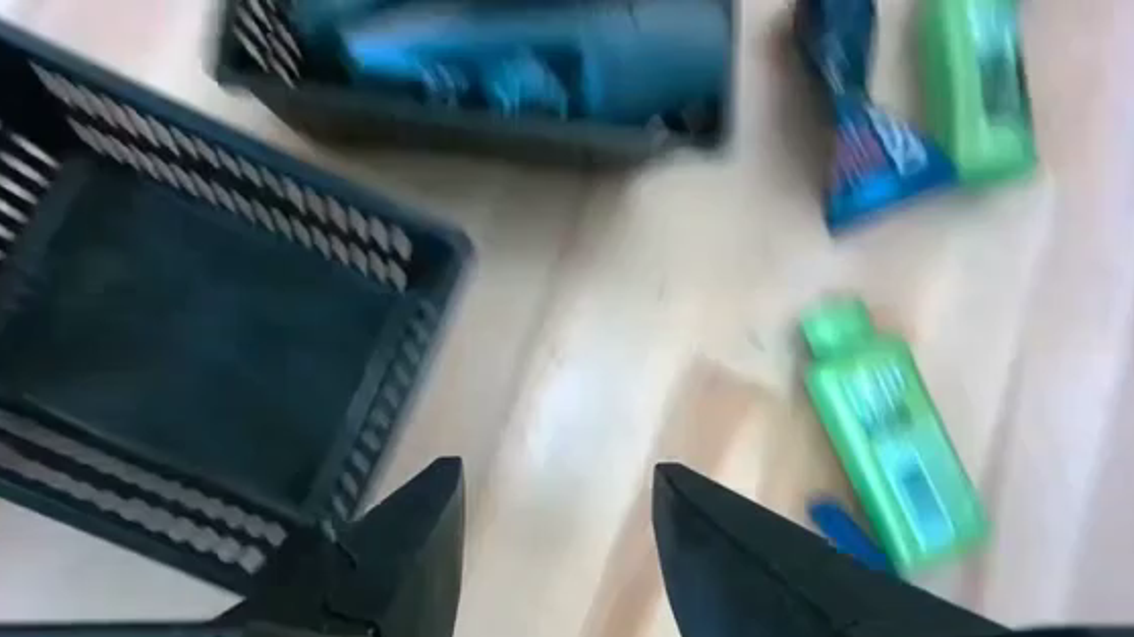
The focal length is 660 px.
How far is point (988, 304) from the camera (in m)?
0.267
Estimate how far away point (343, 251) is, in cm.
21.6
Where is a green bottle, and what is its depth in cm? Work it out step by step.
Location: (882, 420)
Edge pixels: (836, 453), (934, 408)
Size in pixels = sqrt((934 - 836)^2 + (453 - 408)^2) = 108 px
Real size: about 3.7 cm
Distance = focal length * real size / size in pixels = 660 * 3.7 / 108 = 22.6 cm
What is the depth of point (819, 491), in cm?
24.7
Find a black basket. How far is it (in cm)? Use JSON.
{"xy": [143, 306], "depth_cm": 21.8}
